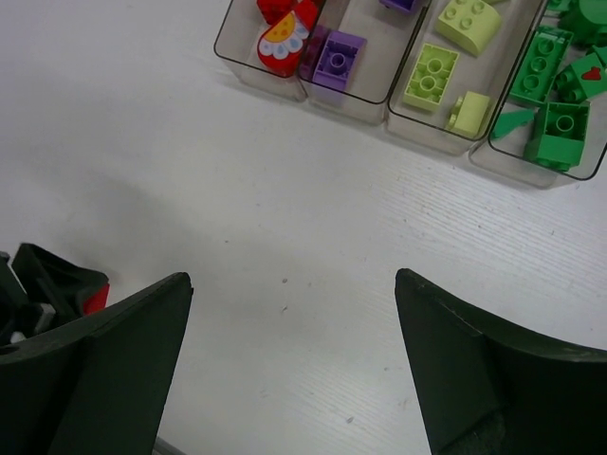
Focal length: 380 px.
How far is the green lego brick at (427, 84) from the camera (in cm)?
31.4
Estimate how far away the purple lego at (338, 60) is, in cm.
34.6
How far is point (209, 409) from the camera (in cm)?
37.5
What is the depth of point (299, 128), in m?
0.363
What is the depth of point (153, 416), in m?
0.112
